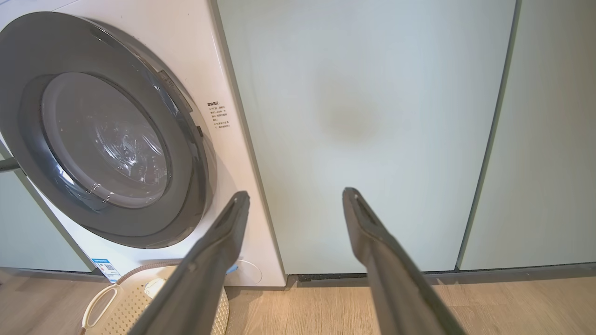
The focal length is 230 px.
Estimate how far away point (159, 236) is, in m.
0.514
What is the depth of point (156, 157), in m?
0.463
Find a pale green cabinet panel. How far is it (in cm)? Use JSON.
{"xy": [373, 139], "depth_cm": 39.6}
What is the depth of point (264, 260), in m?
0.572
